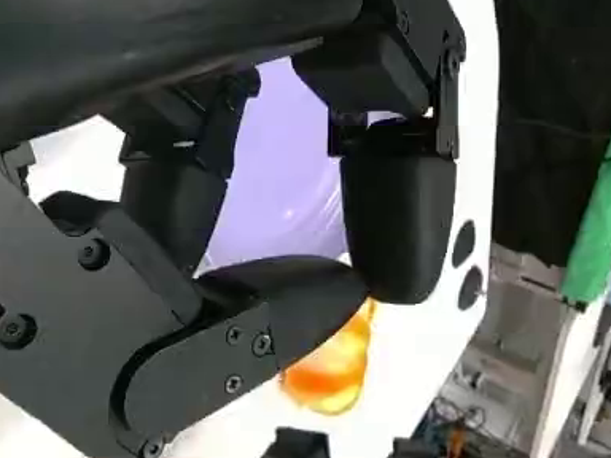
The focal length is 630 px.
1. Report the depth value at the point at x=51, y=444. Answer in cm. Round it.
Looks like 30 centimeters.
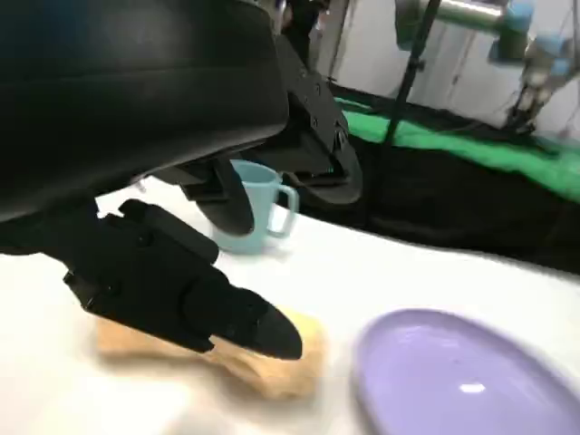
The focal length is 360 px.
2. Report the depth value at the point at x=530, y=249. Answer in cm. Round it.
Looks like 85 centimeters.
